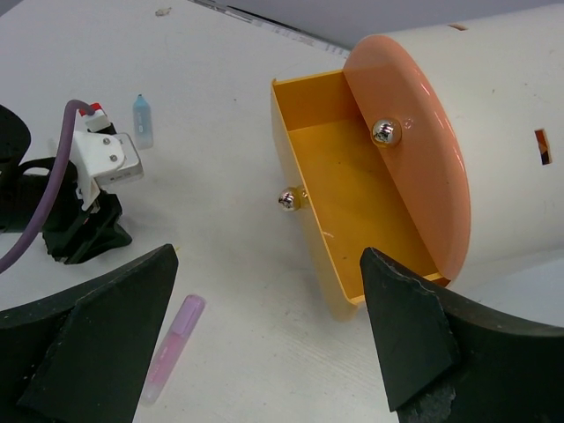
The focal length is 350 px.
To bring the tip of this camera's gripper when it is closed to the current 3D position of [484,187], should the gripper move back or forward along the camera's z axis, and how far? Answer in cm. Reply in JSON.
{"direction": "forward", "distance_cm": 5.7}

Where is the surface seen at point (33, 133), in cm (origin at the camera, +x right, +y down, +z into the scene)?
(-38.2, -12.8, 52.5)

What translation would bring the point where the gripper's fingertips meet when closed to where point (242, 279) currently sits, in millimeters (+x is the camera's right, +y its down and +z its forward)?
(-42, 61, 274)

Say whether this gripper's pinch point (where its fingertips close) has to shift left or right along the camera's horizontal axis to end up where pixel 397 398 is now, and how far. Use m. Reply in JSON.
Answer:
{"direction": "right", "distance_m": 0.042}

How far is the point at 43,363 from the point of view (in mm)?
68

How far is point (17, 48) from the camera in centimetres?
60.4

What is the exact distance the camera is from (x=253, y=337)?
39.5cm

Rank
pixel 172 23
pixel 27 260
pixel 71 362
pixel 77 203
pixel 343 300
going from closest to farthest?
1. pixel 71 362
2. pixel 343 300
3. pixel 77 203
4. pixel 27 260
5. pixel 172 23

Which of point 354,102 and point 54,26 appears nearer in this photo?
point 354,102

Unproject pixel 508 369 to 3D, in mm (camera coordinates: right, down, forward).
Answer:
(37, 25, 56)

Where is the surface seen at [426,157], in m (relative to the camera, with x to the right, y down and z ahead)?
(0.096, -0.040, 0.229)

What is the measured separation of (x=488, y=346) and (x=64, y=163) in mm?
325

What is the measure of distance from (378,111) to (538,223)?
13.8cm

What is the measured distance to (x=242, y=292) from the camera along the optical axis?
417 millimetres

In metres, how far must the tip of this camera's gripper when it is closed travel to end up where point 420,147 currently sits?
0.144

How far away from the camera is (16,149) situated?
0.834 ft

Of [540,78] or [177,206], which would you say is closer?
[540,78]

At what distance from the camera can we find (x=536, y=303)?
15.96 inches

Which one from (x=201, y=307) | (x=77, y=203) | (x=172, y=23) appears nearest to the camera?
(x=77, y=203)

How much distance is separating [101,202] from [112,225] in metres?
0.034

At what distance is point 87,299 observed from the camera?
0.285 ft

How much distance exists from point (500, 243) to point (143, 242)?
392 mm

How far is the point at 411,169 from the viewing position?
0.249 metres

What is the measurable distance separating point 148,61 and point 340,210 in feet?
1.489

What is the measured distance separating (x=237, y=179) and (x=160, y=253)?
35.6cm

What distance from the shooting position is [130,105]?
545 millimetres

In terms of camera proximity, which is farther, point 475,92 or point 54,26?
point 54,26
